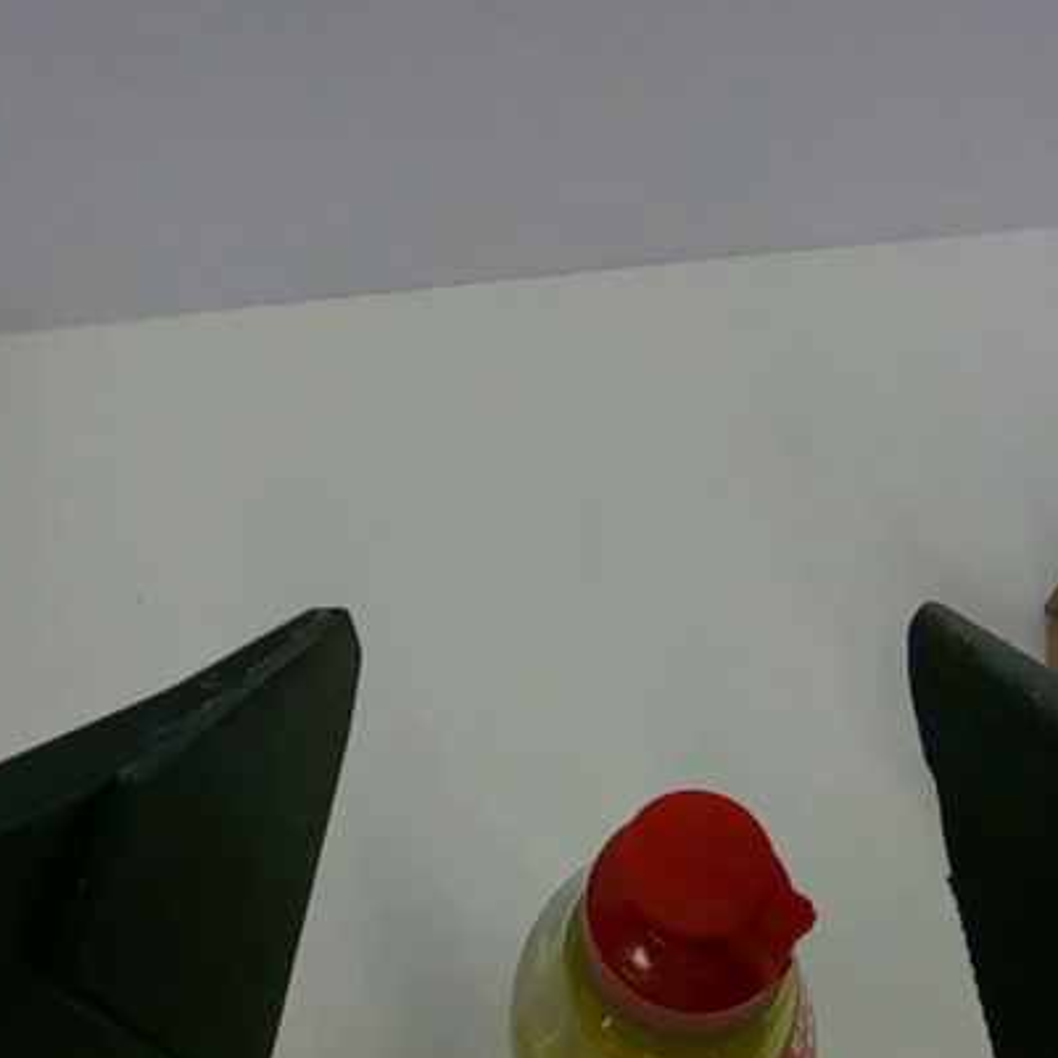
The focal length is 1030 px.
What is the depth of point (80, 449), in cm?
47.6
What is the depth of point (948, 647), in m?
0.13
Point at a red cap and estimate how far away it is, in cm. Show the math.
Location: (697, 919)
Opposite edges: (630, 825), (746, 1013)
Apparent size = √((746 − 630)² + (1013 − 825)²) = 221 px
Real size ≈ 2.9 cm
Depth = focal length × real size / apparent size = 1030 × 2.9 / 221 = 13.5 cm
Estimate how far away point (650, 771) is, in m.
0.37
